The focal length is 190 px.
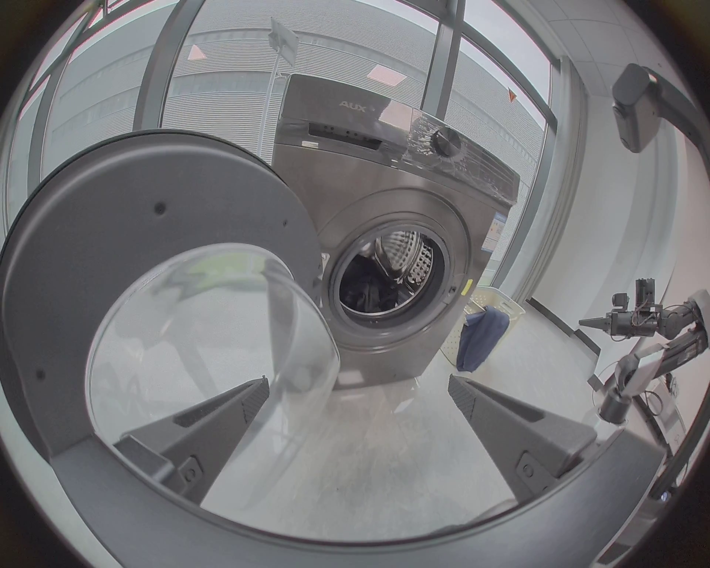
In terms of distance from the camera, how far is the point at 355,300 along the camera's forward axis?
0.592m

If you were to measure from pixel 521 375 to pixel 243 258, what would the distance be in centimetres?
141.7

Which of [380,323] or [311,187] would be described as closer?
[311,187]

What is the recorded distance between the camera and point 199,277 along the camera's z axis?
0.117 meters

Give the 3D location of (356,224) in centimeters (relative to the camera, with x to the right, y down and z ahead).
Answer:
(0.4, -11.1, 35.4)

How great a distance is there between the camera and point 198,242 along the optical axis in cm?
11.0

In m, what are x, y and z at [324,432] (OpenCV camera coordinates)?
(-0.094, 0.470, 0.506)

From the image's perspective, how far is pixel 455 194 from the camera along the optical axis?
35.6 centimetres

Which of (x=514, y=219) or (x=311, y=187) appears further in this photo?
(x=514, y=219)

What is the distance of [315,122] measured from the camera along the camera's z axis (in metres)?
0.229

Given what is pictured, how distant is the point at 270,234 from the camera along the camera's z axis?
181mm

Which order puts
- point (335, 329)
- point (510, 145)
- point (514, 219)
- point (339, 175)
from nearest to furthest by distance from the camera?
1. point (339, 175)
2. point (335, 329)
3. point (510, 145)
4. point (514, 219)

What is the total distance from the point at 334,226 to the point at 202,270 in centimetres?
25.7

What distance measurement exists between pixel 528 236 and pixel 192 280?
222.9 cm

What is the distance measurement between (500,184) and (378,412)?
78.8 cm

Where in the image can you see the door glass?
[213,348]

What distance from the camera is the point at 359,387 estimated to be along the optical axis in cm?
66.3

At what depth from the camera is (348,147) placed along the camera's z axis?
0.886 feet
